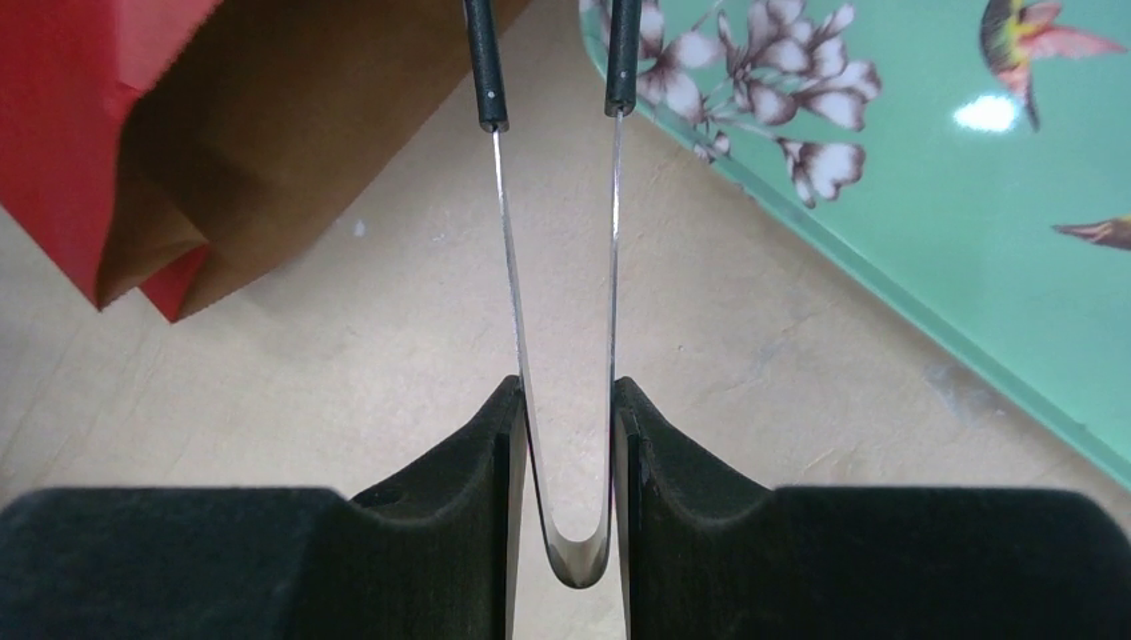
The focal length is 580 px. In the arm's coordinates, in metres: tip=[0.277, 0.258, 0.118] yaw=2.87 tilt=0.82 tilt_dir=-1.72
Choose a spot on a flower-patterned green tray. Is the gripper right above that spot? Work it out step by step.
Flower-patterned green tray: at (916, 123)
Where the gripper would land: (605, 344)
Offset right in the picture ≈ 0.124 m
Offset up in the picture ≈ 0.088 m
Picture right, in the arm's axes = (cos(yaw), sin(yaw)) = (cos(2.87), sin(2.87)) = (-0.963, 0.268)
Picture up, in the arm's axes = (-sin(yaw), cos(yaw)) = (-0.268, -0.963)
Move = offset right × picture right + offset up × picture up = 0.124 × (-0.963, 0.268) + 0.088 × (-0.268, -0.963) = (-0.143, -0.052) m
Goal = tip + move = (0.277, 0.258) + (-0.143, -0.052) = (0.134, 0.206) m
Length of the move = √((-0.143)² + (-0.052)²) = 0.152 m
Lined up (within 0.02 m)? 0.152 ≥ 0.02, so no
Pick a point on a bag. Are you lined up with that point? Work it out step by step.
Bag: at (210, 116)
Where the gripper would land: (605, 344)
Offset right in the picture ≈ -0.178 m
Offset up in the picture ≈ 0.104 m
Picture right, in the arm's axes = (cos(yaw), sin(yaw)) = (cos(2.87), sin(2.87)) = (-0.963, 0.268)
Picture up, in the arm's axes = (-sin(yaw), cos(yaw)) = (-0.268, -0.963)
Move = offset right × picture right + offset up × picture up = -0.178 × (-0.963, 0.268) + 0.104 × (-0.268, -0.963) = (0.144, -0.148) m
Goal = tip + move = (0.277, 0.258) + (0.144, -0.148) = (0.421, 0.110) m
Length of the move = √(0.144² + (-0.148)²) = 0.206 m
Lined up (within 0.02 m)? 0.206 ≥ 0.02, so no
